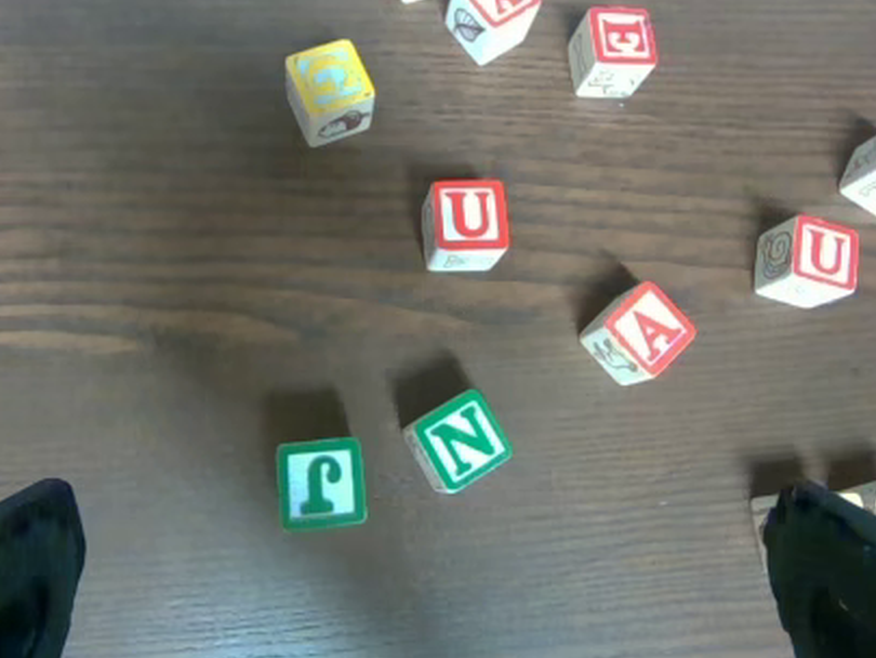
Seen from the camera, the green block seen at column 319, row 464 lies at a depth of 25.3 cm.
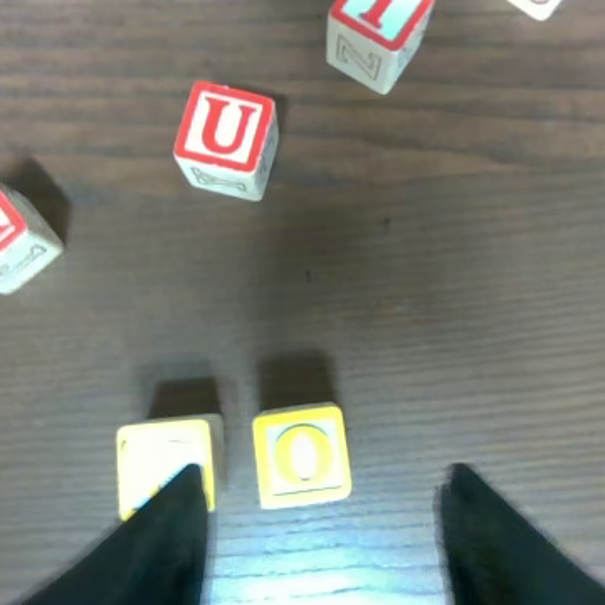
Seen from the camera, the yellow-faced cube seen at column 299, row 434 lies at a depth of 17.8 cm.
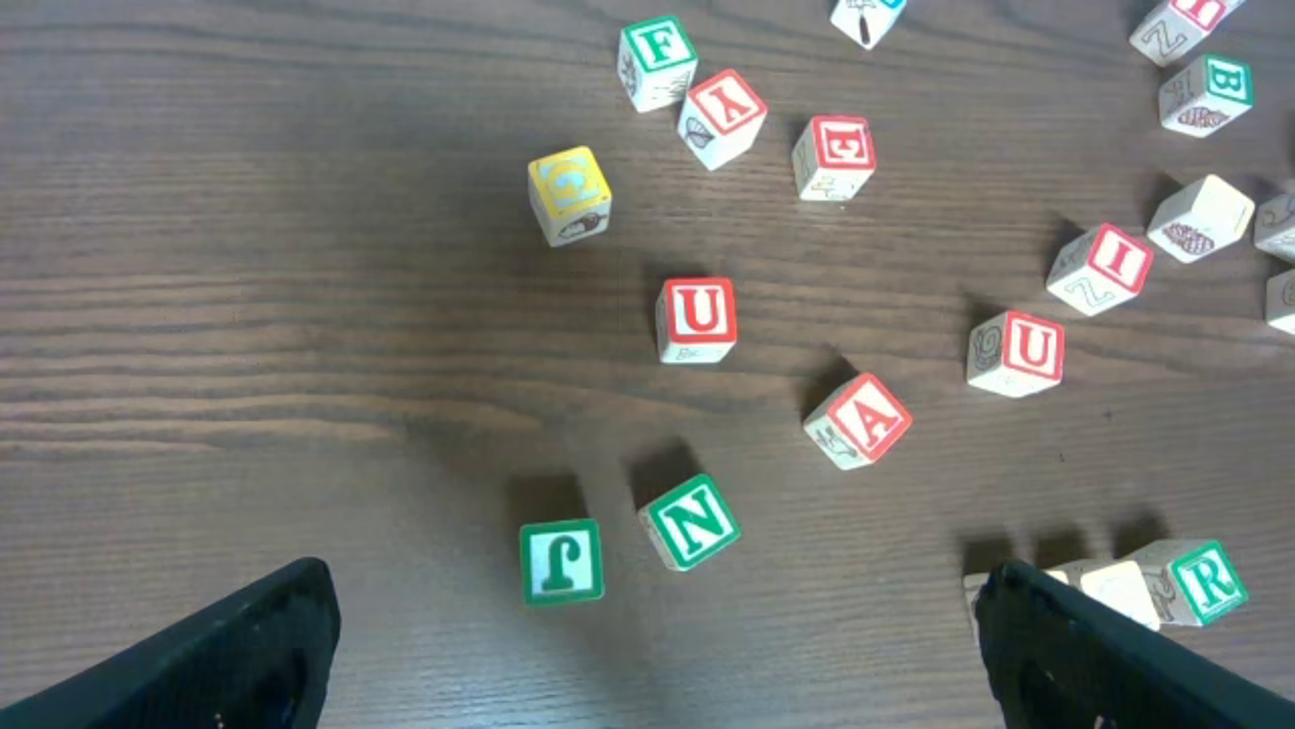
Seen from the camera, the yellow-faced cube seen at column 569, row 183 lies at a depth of 29.6 cm.
